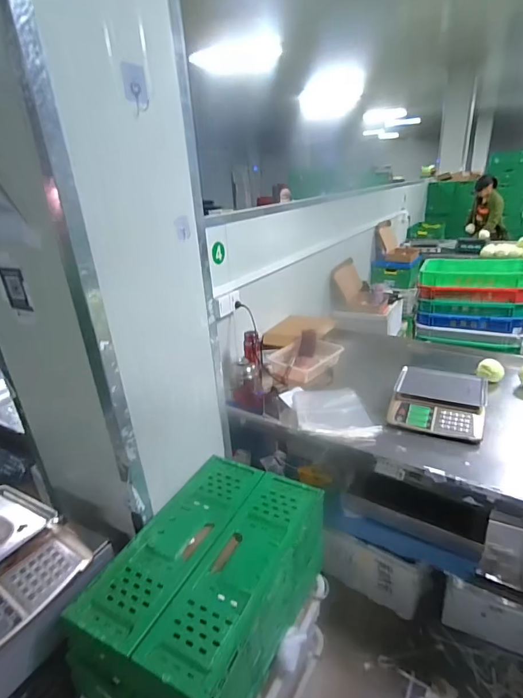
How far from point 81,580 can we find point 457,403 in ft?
4.55

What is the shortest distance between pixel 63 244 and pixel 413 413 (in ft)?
4.41

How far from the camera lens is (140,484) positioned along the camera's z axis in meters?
1.07

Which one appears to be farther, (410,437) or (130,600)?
(410,437)

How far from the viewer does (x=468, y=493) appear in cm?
120.9

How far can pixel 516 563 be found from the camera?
1.64 meters

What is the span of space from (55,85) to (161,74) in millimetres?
295

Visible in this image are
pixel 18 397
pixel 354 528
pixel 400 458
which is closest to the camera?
pixel 18 397

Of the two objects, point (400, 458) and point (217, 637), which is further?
point (400, 458)

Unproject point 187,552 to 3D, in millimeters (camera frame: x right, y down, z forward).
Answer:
(-189, 531, 1014)

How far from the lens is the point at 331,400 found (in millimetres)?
1728

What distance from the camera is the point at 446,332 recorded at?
2.50 meters

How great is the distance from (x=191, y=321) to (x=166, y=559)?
2.098 ft

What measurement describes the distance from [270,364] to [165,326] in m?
1.09

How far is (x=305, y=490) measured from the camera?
46.72 inches

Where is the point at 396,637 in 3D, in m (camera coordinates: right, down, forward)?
(0.562, 1.196, 1.566)

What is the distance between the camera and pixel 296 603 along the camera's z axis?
1095 millimetres

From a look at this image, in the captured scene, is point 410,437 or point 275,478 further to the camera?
point 410,437

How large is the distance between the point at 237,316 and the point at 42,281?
3.935ft

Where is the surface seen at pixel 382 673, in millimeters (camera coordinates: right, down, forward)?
(459, 1230, 1426)

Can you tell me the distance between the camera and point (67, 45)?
0.74m

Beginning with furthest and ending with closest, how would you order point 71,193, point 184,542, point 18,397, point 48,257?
1. point 18,397
2. point 184,542
3. point 48,257
4. point 71,193

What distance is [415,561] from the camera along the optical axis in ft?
4.99
